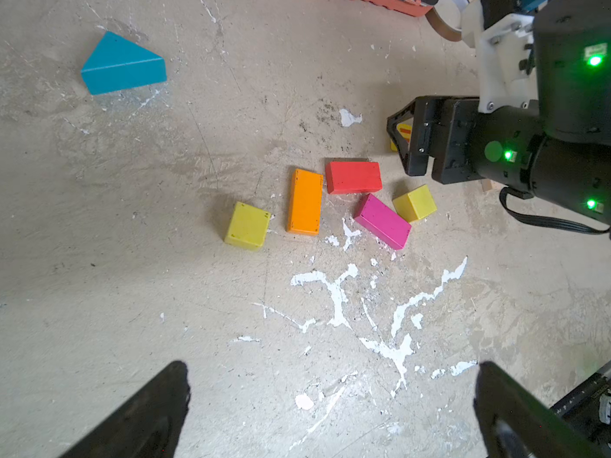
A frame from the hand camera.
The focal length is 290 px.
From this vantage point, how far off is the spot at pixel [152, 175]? 256 mm
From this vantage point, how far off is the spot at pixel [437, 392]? 309 mm
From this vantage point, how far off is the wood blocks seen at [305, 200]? 281 mm
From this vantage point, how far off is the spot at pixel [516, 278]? 376 mm
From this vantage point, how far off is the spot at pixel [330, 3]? 351 mm
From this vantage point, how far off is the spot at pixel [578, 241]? 438 mm
